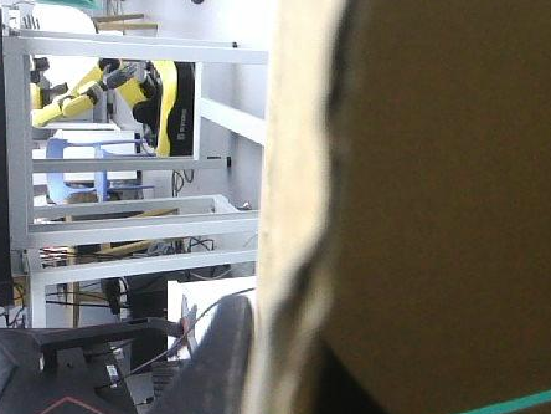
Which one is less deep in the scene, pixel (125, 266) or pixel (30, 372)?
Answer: pixel (30, 372)
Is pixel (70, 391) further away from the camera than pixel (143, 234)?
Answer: no
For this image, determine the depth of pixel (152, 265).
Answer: 3.07 meters
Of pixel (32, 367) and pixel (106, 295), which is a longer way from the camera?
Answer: pixel (106, 295)
